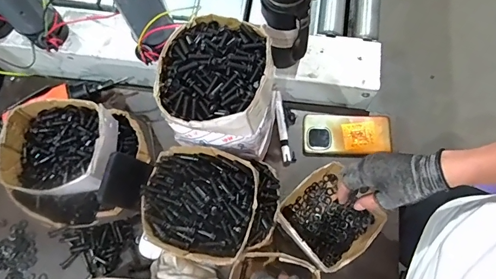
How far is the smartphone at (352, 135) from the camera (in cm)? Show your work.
Edge pixels: (302, 134), (391, 137)
Physical size parallel to the image plane: about 16.9 cm
Apparent size = sqrt((391 - 302)^2 + (137 - 134)^2) = 89 px
Focal length: about 370 px
Distance from the camera = focal length * physical size / apparent size = 370 * 16.9 / 89 = 70.3 cm
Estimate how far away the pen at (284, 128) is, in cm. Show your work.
Edge pixels: (276, 92), (288, 166)
Physical size parallel to the image plane: about 14.3 cm
Apparent size = sqrt((288 - 276)^2 + (166 - 92)^2) = 75 px
Distance from the camera = focal length * physical size / apparent size = 370 * 14.3 / 75 = 70.5 cm
